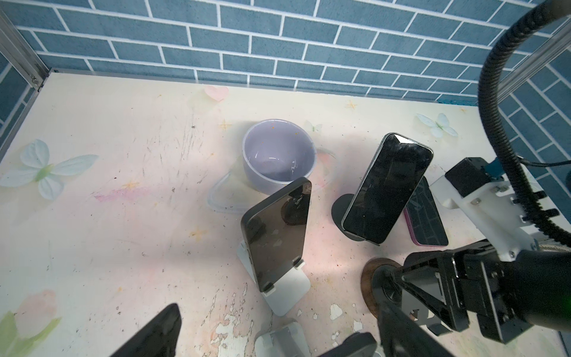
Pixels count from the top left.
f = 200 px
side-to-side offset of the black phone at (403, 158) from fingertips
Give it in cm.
About 17.7 cm to the right.
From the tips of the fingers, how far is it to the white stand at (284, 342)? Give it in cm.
Around 21.7 cm to the white stand at (284, 342).
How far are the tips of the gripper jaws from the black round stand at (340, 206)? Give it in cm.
30.4 cm in a straight line.
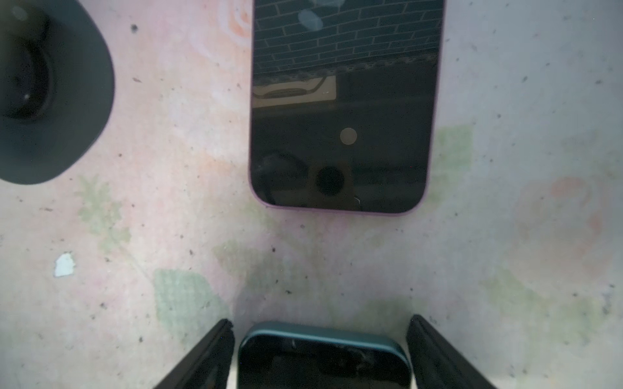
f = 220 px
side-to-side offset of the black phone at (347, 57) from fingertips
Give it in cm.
About 1.3 cm to the right.
